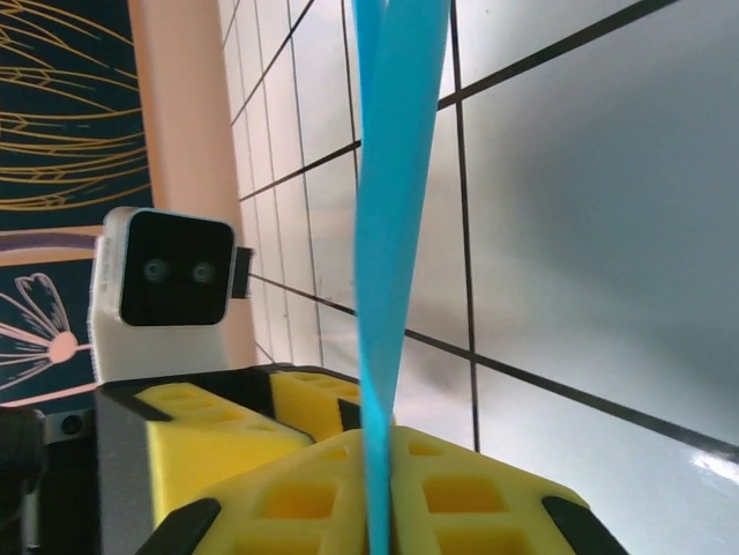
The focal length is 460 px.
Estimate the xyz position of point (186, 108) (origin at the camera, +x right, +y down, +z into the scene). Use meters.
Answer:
(-0.258, -0.246, 0.640)

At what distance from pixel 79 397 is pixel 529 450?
25.49 inches

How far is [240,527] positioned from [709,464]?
106 mm

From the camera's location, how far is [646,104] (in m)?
0.107

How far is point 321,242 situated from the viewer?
1.095ft

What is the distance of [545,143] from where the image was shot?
135mm

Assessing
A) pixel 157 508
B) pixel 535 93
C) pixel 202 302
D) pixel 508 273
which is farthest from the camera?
pixel 202 302

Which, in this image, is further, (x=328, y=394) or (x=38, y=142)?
(x=38, y=142)

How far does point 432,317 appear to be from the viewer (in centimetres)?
20.7

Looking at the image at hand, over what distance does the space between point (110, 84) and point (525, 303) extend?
0.663 meters

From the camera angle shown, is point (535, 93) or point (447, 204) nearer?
point (535, 93)

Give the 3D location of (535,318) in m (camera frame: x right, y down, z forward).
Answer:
(0.054, 0.012, 0.149)

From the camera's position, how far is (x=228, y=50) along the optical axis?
571 mm

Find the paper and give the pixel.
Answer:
(393, 175)

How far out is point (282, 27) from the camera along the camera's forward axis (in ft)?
1.165

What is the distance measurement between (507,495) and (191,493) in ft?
0.229

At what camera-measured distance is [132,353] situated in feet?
0.541

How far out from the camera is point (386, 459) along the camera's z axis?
0.236 feet
